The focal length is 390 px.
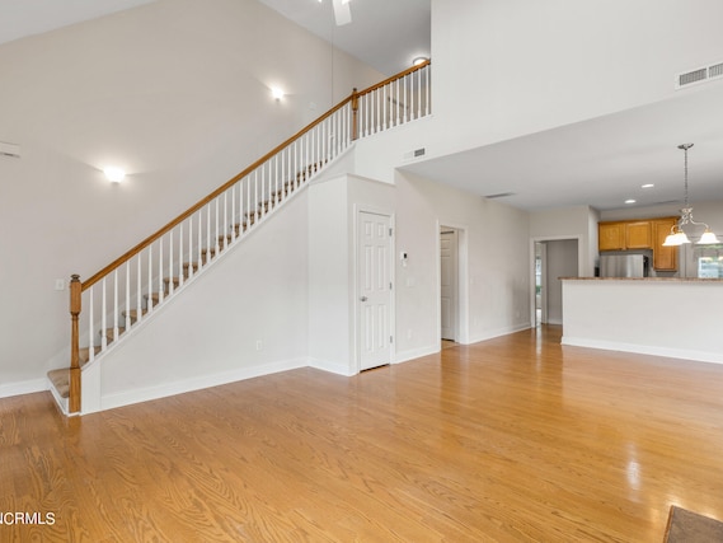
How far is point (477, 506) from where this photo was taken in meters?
2.15

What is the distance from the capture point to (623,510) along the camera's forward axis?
2.14m

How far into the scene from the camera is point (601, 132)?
4151 mm

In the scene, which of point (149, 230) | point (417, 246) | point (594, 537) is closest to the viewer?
point (594, 537)

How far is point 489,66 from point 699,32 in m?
1.81

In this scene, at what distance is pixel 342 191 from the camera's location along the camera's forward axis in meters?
4.92

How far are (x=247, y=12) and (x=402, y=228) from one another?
419 cm

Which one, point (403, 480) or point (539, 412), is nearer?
point (403, 480)

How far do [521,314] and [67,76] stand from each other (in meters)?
8.93

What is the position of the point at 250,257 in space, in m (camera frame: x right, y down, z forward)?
(-1.36, -0.17, 4.70)

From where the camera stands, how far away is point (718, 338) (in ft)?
18.7

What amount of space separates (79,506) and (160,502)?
0.44 m

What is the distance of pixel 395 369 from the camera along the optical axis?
17.0 feet

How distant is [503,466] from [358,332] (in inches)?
104

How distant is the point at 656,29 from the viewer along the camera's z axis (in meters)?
3.50

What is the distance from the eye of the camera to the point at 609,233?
876 cm

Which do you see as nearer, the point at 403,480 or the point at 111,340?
the point at 403,480

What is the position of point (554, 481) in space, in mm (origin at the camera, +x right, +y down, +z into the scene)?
(1189, 1294, 2425)

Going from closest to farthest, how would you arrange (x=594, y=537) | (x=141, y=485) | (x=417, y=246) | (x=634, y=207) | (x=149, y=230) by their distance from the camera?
(x=594, y=537) < (x=141, y=485) < (x=149, y=230) < (x=417, y=246) < (x=634, y=207)

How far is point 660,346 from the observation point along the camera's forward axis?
6169 millimetres

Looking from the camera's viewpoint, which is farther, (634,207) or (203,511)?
(634,207)

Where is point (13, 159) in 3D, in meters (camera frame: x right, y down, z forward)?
(-3.66, -1.18, 3.93)

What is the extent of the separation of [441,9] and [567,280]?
4.94m
